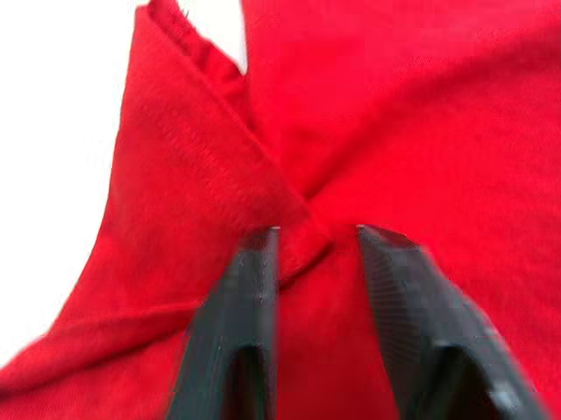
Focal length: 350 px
### Estimate how far from the lens the spot at pixel 317,311 is. Tell me briefly.
About 0.094 m from the camera.

### Which is at less depth: the spot at pixel 245,178 or the spot at pixel 257,256? Tell me briefly.
The spot at pixel 257,256 is nearer.

### what is distance of the spot at pixel 532,213 to the camera
Tell me briefly.
About 0.091 m.

### How far does the spot at pixel 139,233 lie from the point of view of this shot? Tell me briefly.
It's 0.102 m away.

### How far off is the spot at pixel 489,39 from whoever took this picture? Tell me briefly.
Close to 0.095 m.

### I need the actual distance from the spot at pixel 317,311 to the spot at pixel 392,69, not the on-screen one. Tell me briefly.
It's about 0.072 m.

### What is the distance between the camera and the spot at pixel 392,69? Tell me briefly.
I'd estimate 0.100 m.

